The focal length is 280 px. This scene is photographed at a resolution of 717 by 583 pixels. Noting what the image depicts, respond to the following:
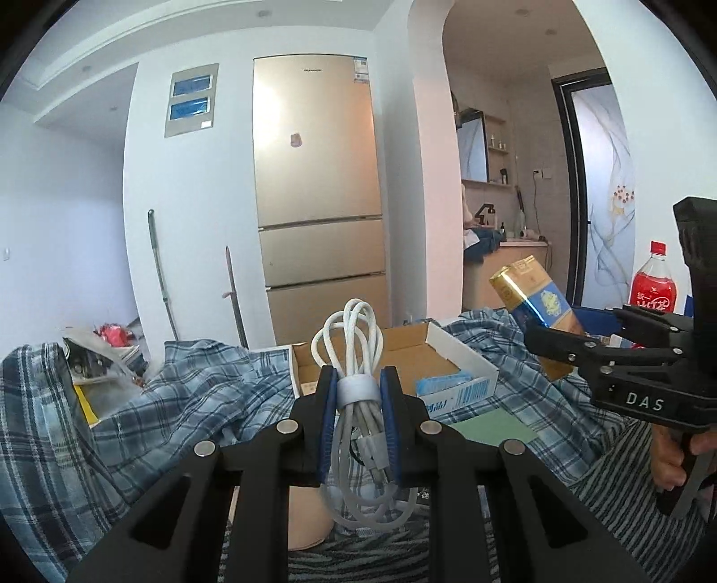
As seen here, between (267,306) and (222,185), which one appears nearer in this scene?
(222,185)

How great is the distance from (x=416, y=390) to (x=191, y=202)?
62.32 inches

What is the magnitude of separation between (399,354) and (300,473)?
387 mm

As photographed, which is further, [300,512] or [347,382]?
[300,512]

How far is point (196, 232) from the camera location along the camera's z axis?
1.359m

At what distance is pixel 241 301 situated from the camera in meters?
1.544

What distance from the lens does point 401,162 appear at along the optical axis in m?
1.378

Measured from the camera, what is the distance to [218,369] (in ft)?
1.225

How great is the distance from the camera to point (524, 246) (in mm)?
1482

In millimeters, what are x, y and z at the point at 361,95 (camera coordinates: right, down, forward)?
(13, -913, 963)

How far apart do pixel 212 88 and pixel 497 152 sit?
2.094 metres

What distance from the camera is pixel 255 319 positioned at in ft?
5.240

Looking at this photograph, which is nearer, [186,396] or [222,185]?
[186,396]

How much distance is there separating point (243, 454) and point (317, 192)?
3.585 ft

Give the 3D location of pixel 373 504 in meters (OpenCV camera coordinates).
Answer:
(0.006, 0.080, 0.088)

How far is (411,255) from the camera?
4.851ft

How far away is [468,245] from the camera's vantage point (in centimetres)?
139.6

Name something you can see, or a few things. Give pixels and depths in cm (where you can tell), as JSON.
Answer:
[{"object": "open cardboard box", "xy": [448, 354], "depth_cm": 41.0}, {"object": "gold fridge", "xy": [314, 188], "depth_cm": 102.8}, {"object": "plaid cloth", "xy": [188, 404], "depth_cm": 28.6}, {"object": "coiled white cable", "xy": [354, 354]}]
